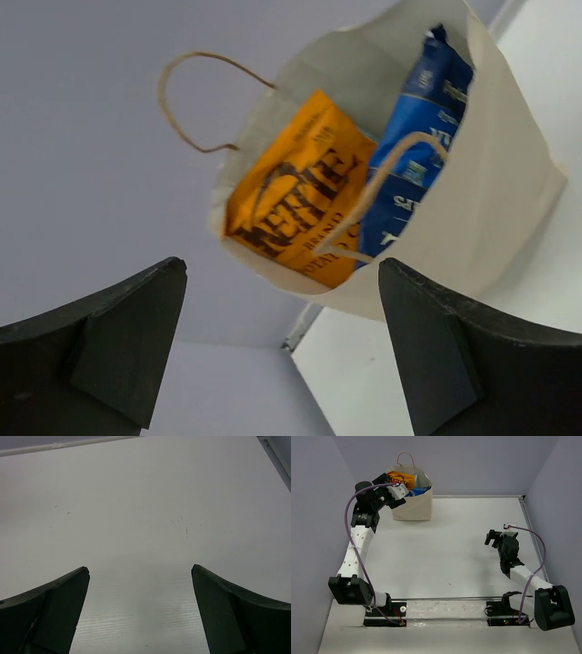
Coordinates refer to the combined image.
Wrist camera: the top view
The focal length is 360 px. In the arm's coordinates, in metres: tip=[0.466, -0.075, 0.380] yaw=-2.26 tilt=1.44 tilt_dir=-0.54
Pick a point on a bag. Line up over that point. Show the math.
Bag: pixel (509, 209)
Going straight down, the gripper lands at: (565, 344)
Gap right in the image ≈ 0.020 m (as if seen from straight overhead; perspective puts the point's pixel left of the landing spot)
Gap up in the image ≈ 0.106 m
Image right, in the arm's axes = (cos(yaw), sin(yaw)) = (cos(-2.26), sin(-2.26)) = (-0.636, -0.772)
Image up, in the arm's axes = (-sin(yaw), cos(yaw)) = (0.772, -0.636)
Move = gap right × image right + gap up × image up = 0.020 × (-0.636, -0.772) + 0.106 × (0.772, -0.636) = (0.069, -0.083) m
New position = tip + move = (0.466, -0.075) + (0.069, -0.083) = (0.535, -0.158) m
Distance to move = √(0.069² + (-0.083)²) = 0.108 m
Lined up already (within 0.02 m)? 0.108 ≥ 0.02, so no
